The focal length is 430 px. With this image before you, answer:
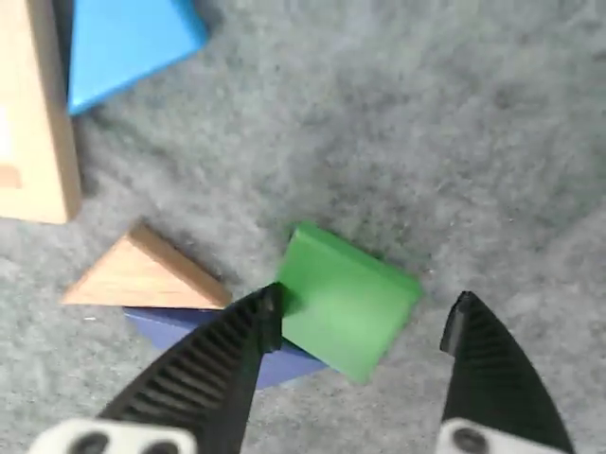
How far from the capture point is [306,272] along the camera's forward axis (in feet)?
0.365

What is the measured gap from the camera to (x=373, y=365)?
0.378 ft

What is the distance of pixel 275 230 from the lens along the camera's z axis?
113 mm

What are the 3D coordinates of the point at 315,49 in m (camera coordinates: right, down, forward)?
(0.004, -0.036, 0.089)

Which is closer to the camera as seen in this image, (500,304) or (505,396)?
(505,396)

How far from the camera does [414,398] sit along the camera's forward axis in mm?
146

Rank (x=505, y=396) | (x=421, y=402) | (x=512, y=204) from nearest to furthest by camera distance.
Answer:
(x=505, y=396), (x=512, y=204), (x=421, y=402)

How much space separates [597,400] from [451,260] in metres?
0.079

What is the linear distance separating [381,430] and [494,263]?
0.261 ft

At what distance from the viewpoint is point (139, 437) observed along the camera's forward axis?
0.230 ft

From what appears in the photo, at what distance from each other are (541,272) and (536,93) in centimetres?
5.0

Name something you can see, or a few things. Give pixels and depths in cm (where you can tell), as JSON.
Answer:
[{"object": "dark blue triangle", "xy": [185, 324]}, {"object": "green square", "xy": [346, 299], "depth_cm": 11.0}]

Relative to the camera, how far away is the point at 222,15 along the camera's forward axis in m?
0.087

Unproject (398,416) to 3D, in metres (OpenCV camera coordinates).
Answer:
(0.035, 0.068, 0.151)

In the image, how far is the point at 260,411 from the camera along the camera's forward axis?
15.4 cm

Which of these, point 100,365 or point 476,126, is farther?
point 100,365

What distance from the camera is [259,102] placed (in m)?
0.096
